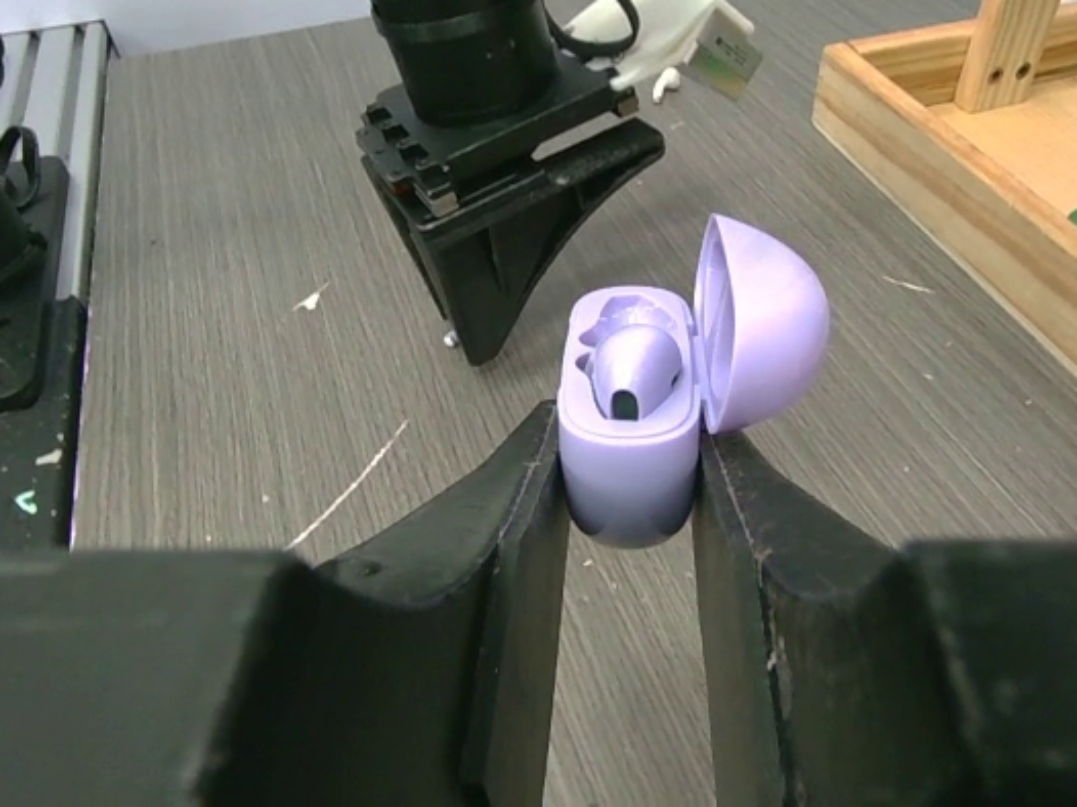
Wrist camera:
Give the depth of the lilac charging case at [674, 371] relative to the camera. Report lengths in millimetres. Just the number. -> 116
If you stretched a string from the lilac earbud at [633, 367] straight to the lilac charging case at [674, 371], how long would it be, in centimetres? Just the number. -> 0.8
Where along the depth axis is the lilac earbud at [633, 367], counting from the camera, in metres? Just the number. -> 0.111
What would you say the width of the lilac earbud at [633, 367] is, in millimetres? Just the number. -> 14
